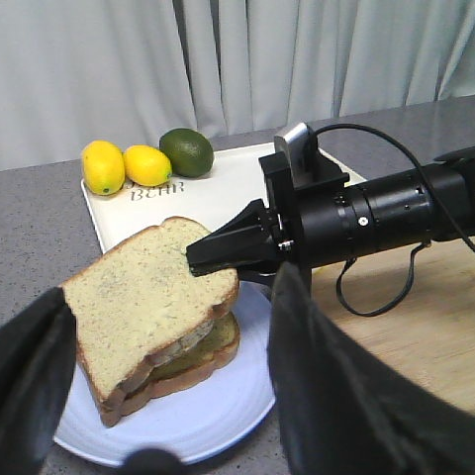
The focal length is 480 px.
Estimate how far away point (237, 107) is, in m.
0.850
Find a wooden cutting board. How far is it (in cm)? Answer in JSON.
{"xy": [436, 336], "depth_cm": 42.2}
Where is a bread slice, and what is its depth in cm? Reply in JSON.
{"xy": [142, 311], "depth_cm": 36.6}
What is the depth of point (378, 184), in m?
0.361
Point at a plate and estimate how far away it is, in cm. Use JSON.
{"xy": [193, 423], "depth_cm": 37.7}
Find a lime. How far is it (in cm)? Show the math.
Location: (188, 150)
Opposite edges: (174, 129), (202, 175)
Apparent span = sqrt((202 - 174)^2 + (175 - 129)^2) = 54 px
True span: about 7.9 cm
Depth = focal length * true span / apparent span = 480 * 7.9 / 54 = 70.2 cm
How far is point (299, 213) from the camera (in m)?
0.350
